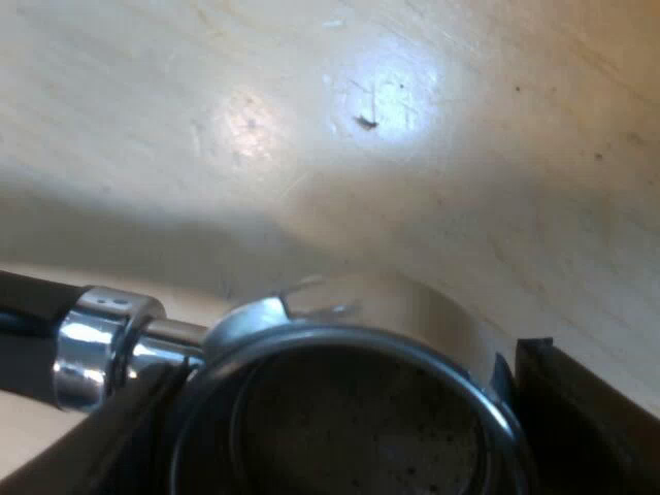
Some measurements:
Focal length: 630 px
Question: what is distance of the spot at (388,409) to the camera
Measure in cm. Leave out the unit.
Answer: 12

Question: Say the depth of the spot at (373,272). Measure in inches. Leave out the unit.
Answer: 6

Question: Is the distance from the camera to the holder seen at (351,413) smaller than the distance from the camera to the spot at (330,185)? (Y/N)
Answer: Y

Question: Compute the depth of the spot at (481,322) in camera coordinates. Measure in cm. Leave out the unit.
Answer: 15

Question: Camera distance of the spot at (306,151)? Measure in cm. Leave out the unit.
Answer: 14

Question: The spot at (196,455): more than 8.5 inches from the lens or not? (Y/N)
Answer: N

